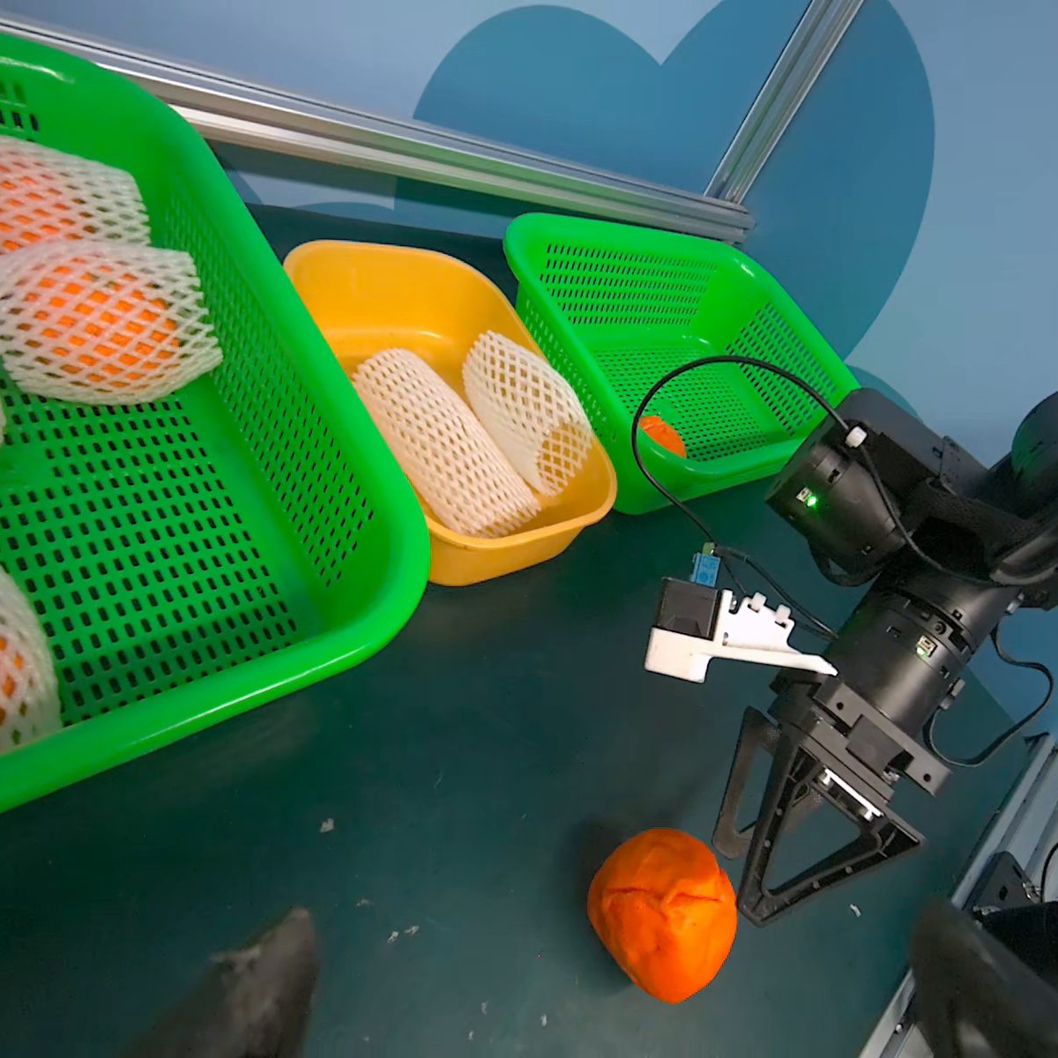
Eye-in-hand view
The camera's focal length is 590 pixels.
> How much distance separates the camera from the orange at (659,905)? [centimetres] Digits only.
28.5
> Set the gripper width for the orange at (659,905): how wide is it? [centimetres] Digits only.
6.7
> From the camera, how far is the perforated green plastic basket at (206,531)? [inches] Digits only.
12.5
